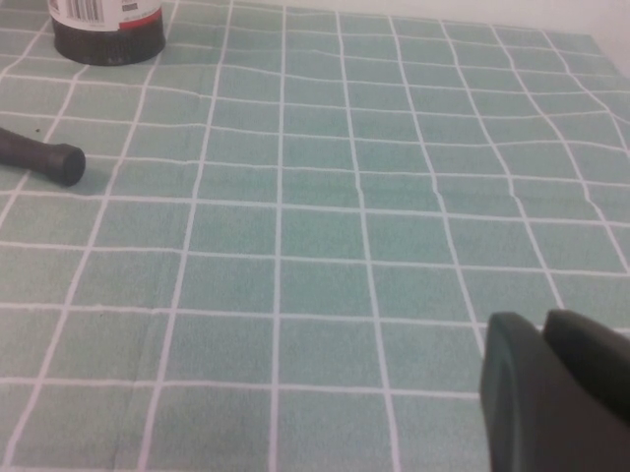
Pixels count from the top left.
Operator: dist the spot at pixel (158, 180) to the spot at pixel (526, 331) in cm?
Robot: 29.6
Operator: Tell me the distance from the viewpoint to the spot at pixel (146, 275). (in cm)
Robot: 30.2
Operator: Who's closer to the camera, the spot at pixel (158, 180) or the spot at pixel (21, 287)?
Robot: spot at pixel (21, 287)
